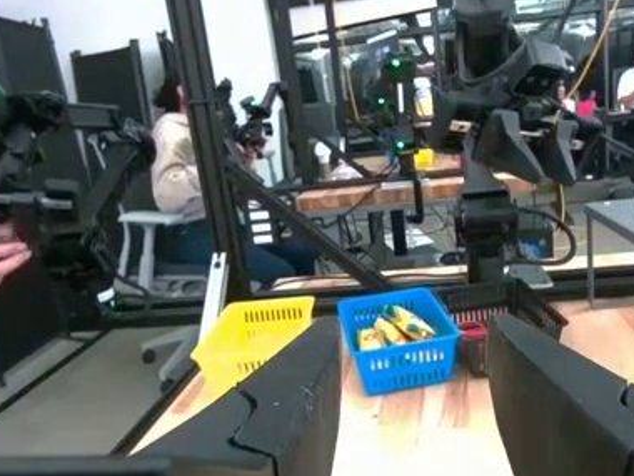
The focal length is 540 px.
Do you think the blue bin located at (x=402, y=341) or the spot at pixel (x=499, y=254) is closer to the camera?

the blue bin located at (x=402, y=341)

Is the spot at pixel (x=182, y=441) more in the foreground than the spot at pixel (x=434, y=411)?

yes

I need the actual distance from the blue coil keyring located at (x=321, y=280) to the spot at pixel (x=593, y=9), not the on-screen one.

There isn't a blue coil keyring in this view.

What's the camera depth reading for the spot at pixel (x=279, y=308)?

28 inches

